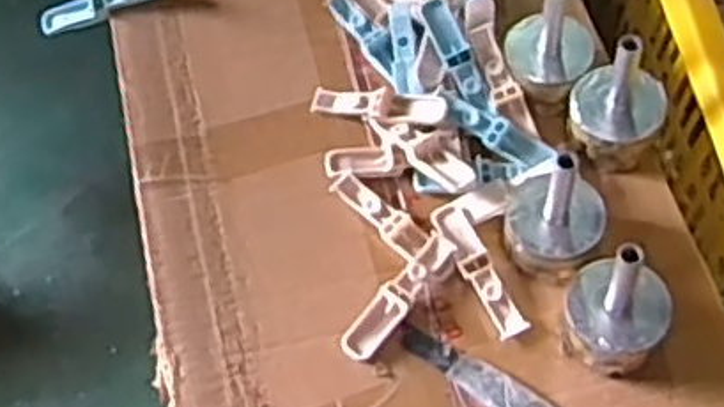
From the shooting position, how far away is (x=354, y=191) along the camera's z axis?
0.703 meters

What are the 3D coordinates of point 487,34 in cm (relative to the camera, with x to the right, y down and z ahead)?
(8.7, -11.8, 72.4)

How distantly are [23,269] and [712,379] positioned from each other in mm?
659

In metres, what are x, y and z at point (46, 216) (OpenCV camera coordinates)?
(-0.321, 0.014, 1.046)

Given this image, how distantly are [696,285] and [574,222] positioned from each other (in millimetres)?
99

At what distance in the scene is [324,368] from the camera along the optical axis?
64.8 cm

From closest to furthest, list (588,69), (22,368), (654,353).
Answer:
1. (654,353)
2. (588,69)
3. (22,368)

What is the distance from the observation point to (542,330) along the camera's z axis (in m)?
0.669

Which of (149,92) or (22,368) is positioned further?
(22,368)

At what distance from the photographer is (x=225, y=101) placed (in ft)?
2.430

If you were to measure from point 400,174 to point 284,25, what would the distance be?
0.509 ft

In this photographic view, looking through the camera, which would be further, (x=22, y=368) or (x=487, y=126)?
(x=22, y=368)

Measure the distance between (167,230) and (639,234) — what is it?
312mm

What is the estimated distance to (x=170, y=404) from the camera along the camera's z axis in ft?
2.061

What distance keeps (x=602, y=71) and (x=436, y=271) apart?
0.584 feet

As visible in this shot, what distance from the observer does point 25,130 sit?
3.626 ft

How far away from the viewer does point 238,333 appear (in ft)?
2.152

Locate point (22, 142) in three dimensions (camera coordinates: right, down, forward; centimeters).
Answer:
(-36.3, -6.5, 109.7)

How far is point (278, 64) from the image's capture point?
2.491ft

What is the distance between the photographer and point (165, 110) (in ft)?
2.397

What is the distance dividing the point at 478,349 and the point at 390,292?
0.066 metres

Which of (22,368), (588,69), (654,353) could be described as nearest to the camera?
(654,353)
